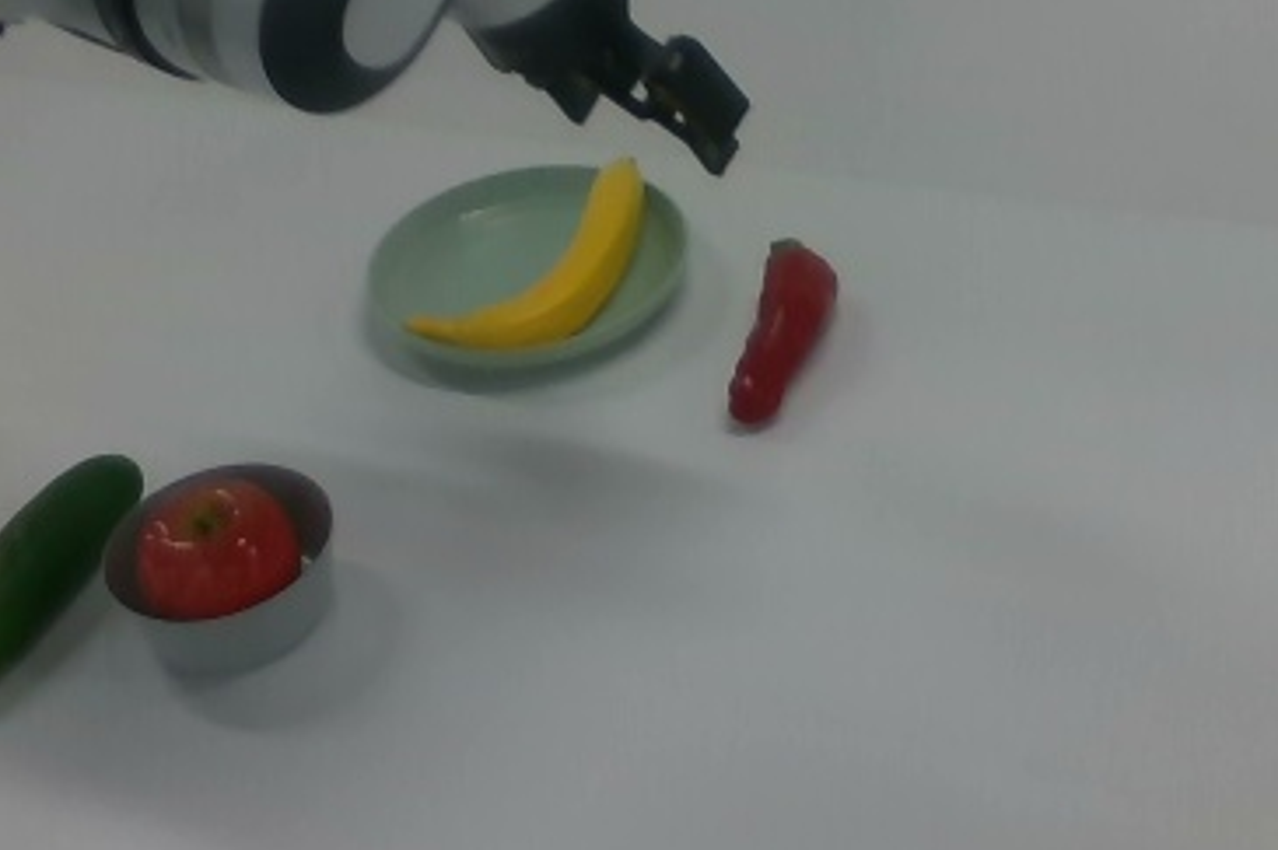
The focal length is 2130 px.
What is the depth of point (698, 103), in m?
0.99
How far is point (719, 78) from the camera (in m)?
0.99
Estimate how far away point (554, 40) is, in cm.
95.9
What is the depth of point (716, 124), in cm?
100.5
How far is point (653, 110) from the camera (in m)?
1.01
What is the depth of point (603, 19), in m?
0.97
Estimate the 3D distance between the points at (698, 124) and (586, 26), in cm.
7.6
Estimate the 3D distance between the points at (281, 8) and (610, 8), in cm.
20.9
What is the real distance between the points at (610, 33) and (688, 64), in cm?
3.8
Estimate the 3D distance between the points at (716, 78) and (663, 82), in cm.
3.3
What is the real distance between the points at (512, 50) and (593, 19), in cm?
3.9
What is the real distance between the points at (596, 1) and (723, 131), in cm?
9.4
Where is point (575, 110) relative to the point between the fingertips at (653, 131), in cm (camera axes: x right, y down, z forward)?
-3.9, -1.2, 1.7
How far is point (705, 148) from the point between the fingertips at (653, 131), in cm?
5.5
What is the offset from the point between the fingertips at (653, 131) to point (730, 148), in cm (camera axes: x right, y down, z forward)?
3.6, 1.1, -4.1
